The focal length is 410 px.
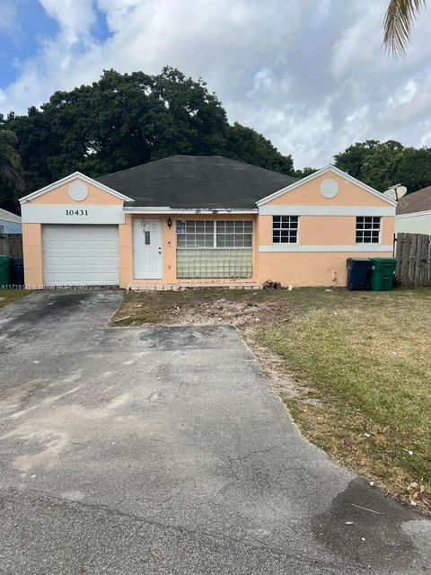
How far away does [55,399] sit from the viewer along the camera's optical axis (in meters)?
4.64

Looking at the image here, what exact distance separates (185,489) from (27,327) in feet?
21.6

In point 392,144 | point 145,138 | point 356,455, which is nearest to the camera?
point 356,455

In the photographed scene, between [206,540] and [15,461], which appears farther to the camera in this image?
[15,461]

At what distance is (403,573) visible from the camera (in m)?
2.23

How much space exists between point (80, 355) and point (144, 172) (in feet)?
38.3

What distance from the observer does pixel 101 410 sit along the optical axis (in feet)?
14.2

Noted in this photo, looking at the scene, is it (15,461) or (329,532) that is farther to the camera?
(15,461)

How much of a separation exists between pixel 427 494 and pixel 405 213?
26.9 meters

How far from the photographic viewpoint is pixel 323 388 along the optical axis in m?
4.89

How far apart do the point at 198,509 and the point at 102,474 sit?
33.8 inches

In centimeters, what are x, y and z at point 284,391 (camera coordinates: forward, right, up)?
(483, 82, -123)

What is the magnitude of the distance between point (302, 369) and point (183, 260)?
9.02 meters

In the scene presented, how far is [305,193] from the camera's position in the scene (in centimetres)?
1370

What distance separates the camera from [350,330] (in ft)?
25.6

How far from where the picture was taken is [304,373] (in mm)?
5414

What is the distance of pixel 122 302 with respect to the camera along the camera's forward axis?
36.8 ft

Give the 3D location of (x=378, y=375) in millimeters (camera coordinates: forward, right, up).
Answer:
(5305, 2123, -1152)

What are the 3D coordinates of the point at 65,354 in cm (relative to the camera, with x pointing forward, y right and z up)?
(646, -239, -106)

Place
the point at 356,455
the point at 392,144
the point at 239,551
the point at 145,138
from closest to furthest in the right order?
the point at 239,551 < the point at 356,455 < the point at 145,138 < the point at 392,144

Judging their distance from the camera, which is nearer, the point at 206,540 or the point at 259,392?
the point at 206,540

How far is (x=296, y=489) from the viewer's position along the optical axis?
2.99m

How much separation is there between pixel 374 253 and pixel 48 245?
11125 millimetres
